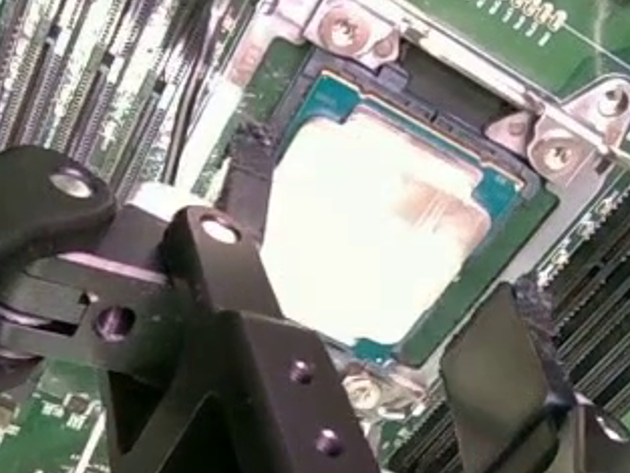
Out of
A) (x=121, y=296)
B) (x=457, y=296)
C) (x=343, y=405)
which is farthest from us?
(x=457, y=296)

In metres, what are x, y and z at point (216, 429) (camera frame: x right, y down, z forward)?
(-0.010, 0.020, 0.083)

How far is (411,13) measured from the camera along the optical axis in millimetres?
145

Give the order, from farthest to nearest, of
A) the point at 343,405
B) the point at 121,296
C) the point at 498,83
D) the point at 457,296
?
the point at 457,296 > the point at 498,83 > the point at 121,296 > the point at 343,405

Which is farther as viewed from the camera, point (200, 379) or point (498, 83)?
point (498, 83)

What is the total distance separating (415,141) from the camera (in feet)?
0.494

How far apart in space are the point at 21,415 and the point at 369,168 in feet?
0.371

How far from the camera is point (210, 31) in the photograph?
0.147 meters

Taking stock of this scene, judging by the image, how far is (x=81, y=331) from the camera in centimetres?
10.3

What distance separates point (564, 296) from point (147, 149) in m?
0.092

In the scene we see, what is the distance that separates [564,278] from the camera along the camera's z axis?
0.568 feet

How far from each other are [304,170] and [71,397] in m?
0.089

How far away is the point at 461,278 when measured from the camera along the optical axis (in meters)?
0.173

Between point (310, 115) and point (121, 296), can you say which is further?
point (310, 115)

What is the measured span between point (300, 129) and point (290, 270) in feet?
0.101

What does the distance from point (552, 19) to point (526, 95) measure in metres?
0.014

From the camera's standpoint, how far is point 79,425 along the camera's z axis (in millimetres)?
200

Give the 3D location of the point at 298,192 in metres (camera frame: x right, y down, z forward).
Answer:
(-0.003, -0.008, 0.155)

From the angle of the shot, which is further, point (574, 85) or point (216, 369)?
point (574, 85)

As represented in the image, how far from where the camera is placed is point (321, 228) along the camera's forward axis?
0.521 ft

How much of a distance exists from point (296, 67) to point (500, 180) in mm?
45

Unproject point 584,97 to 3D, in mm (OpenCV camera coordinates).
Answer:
(50, -26, 151)

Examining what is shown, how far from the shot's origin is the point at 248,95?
0.153 metres
